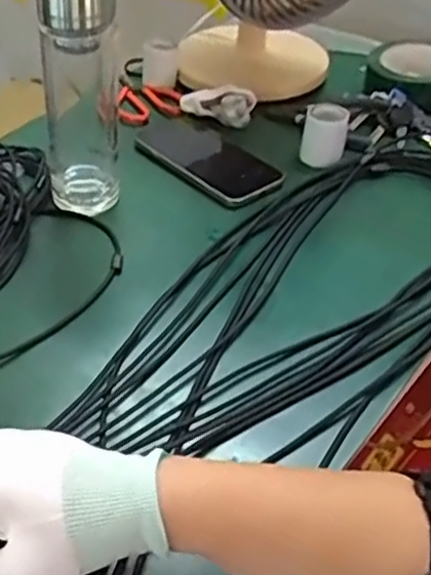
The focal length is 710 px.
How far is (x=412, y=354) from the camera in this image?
0.542m

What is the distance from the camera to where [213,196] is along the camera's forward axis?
69.2cm

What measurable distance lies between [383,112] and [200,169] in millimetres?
230

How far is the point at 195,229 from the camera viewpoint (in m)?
0.661

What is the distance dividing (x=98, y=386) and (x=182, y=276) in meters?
0.148

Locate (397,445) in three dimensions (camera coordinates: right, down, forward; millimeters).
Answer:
(185, 166, 760)

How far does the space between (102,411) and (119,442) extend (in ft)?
0.088

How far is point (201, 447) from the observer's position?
18.53 inches

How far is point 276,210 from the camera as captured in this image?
0.673 metres

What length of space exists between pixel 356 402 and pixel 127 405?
15.9 centimetres

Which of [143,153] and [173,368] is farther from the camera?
[143,153]

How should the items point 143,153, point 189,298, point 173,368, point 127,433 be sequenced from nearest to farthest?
point 127,433
point 173,368
point 189,298
point 143,153

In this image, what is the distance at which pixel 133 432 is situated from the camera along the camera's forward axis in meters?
0.479

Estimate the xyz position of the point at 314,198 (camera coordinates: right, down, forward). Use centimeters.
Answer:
(9.1, -8.3, 70.3)

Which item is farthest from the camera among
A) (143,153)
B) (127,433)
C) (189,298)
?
(143,153)

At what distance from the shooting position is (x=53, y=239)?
637mm

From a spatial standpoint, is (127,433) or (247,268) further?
(247,268)

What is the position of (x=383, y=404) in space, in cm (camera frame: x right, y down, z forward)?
(11.3, 8.2, 50.7)

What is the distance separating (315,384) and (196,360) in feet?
0.288

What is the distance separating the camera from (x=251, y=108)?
77.9 cm

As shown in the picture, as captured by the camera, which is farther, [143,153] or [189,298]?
[143,153]

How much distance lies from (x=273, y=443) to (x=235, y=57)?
22.85 inches

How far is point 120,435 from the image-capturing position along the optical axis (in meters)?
0.476
